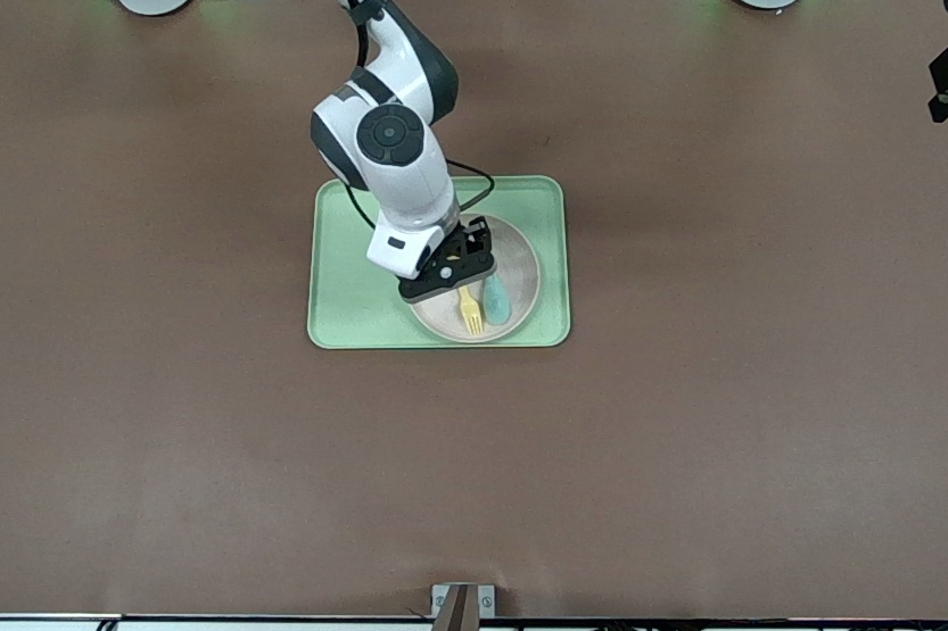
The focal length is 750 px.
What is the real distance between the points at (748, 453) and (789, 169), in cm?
44.8
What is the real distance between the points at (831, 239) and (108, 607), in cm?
113.7
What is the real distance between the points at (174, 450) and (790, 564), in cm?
84.0
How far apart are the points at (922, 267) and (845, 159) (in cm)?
19.8
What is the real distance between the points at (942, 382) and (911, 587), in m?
0.280
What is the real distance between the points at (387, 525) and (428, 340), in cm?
25.6
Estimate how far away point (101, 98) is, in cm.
125.3
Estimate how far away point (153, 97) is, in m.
1.254
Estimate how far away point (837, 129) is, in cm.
120.2
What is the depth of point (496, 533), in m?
0.995
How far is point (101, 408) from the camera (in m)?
1.067
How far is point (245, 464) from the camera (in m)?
1.039
